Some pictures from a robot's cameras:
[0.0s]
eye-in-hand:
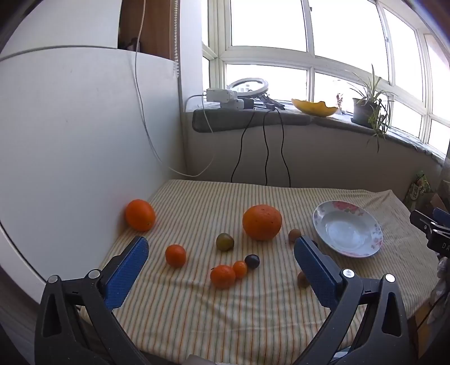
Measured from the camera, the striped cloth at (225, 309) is 19.1cm away.
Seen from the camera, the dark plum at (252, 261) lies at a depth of 25.0cm.
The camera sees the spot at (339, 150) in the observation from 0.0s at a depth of 52.9cm.
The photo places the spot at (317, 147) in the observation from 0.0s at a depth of 54.3cm.
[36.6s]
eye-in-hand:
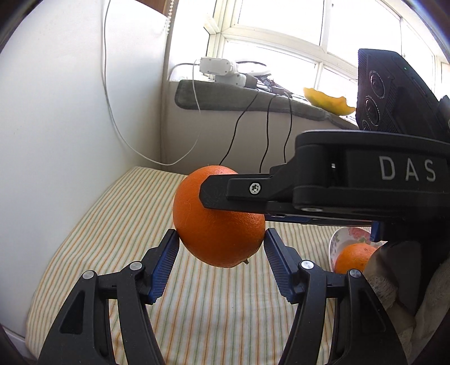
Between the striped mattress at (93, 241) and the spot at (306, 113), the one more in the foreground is the striped mattress at (93, 241).
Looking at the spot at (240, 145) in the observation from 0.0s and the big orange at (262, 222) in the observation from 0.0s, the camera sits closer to the big orange at (262, 222) in the observation from 0.0s.
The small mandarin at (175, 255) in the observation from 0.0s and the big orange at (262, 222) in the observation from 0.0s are 15.4cm apart.
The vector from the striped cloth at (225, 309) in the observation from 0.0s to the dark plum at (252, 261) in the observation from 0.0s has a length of 8.8cm.
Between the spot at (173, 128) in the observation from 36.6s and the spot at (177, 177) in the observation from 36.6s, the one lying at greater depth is the spot at (173, 128) in the observation from 36.6s.
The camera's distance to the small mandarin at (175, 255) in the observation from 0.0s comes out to 24.7cm.
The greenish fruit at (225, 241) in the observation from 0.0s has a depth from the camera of 28.5cm.
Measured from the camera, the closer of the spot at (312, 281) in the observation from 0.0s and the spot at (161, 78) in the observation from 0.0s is the spot at (312, 281) in the observation from 0.0s.
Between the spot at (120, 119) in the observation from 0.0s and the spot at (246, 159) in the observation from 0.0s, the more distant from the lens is the spot at (246, 159) in the observation from 0.0s.
